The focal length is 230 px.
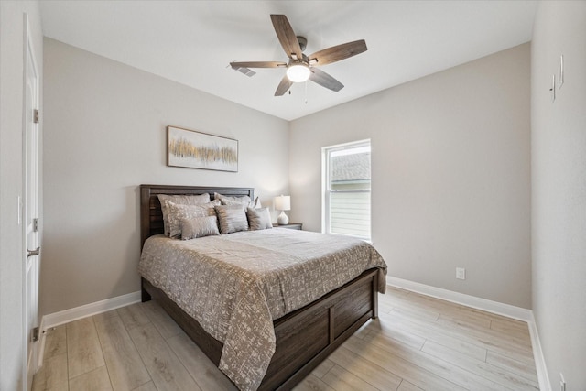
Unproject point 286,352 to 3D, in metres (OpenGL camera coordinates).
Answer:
(-0.04, -0.99, -1.47)

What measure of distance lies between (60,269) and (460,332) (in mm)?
3807

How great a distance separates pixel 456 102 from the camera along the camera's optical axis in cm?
271

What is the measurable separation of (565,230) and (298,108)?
11.6ft

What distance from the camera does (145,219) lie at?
2758 mm

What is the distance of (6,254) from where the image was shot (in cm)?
91

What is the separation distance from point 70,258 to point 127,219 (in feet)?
1.95

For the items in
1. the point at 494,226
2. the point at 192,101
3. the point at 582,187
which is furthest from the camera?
the point at 192,101

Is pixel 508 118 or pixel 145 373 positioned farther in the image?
pixel 508 118

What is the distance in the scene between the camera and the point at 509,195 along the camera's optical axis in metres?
2.38

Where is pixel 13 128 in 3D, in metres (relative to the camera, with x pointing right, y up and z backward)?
(-1.23, 0.29, -1.02)

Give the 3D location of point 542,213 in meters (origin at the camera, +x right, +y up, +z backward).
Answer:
(1.91, -0.14, -1.79)

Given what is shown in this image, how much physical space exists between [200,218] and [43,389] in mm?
1620

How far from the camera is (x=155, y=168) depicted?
9.56 ft

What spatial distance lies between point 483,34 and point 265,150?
3.14 metres

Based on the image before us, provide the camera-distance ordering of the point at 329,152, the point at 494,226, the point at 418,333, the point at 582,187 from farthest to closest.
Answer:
the point at 329,152 > the point at 494,226 > the point at 418,333 > the point at 582,187

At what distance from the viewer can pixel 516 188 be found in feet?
7.70

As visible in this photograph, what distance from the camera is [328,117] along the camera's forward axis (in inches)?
158

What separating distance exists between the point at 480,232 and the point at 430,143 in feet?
3.77

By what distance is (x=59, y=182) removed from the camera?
2.26 m

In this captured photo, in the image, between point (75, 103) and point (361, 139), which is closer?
point (75, 103)

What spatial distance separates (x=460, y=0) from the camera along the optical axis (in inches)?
71.2

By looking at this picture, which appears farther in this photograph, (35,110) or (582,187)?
(35,110)
